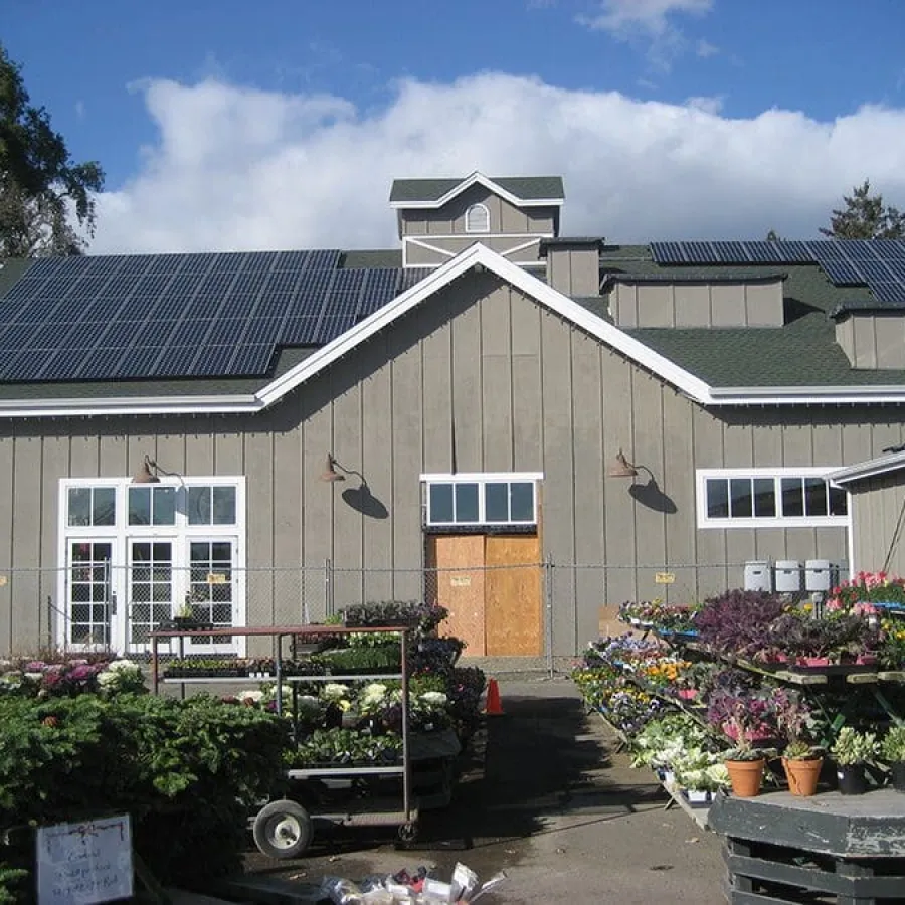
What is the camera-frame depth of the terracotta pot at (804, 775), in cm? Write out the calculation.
Edge pixels: (782, 765), (822, 765)
Physical span parallel to the image plane ≈ 24.7 cm
Apparent span = 822 - 782 = 40 px
Focal length ≈ 1310 px
Distance from the camera = focal length × physical span / apparent span = 1310 × 24.7 / 40 = 808.9 cm
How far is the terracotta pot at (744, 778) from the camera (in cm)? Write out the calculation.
Edge pixels: (744, 759), (744, 798)
Physical span parallel to the image plane ≈ 24.8 cm
Apparent span = 798 - 759 = 39 px
Distance from the camera = focal length × physical span / apparent span = 1310 × 24.8 / 39 = 833.0 cm
